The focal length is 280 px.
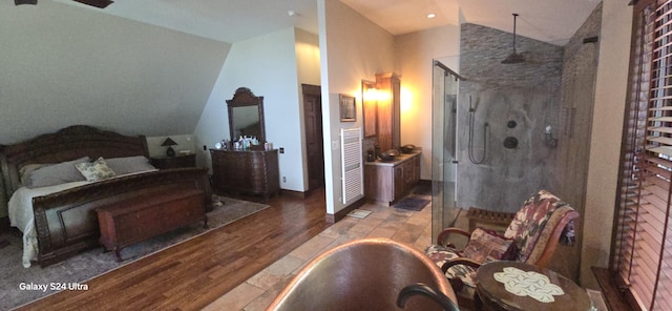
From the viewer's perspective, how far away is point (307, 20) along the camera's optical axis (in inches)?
176

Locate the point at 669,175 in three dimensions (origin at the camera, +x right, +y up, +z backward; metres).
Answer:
(1.41, -0.09, -1.18)

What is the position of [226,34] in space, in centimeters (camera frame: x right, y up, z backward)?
(-194, 214, -493)

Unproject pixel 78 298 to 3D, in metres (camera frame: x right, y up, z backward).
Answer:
(-2.23, -1.24, -2.42)

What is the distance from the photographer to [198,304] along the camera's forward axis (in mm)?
2297

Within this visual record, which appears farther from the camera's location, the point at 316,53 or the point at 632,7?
the point at 316,53

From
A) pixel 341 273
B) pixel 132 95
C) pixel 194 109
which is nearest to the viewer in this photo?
pixel 341 273

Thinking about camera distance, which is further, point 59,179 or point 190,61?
point 190,61

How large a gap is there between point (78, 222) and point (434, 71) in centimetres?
432

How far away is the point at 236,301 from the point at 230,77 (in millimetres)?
4654

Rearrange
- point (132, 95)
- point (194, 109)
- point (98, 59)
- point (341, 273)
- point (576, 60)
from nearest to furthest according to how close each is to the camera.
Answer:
point (341, 273), point (576, 60), point (98, 59), point (132, 95), point (194, 109)

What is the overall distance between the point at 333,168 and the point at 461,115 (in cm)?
201

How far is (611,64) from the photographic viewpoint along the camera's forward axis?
185 centimetres

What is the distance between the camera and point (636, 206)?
1.46 metres

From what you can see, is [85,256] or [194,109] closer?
[85,256]

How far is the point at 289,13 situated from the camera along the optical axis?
13.4 ft

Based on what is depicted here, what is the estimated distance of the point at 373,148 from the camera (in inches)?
192

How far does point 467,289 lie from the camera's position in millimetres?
1812

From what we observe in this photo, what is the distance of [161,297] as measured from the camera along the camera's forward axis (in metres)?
2.40

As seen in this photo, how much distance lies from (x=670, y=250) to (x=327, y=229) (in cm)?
302

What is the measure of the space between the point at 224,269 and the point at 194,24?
145 inches

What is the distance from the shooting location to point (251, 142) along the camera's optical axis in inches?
214

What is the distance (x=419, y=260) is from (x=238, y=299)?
67.7 inches
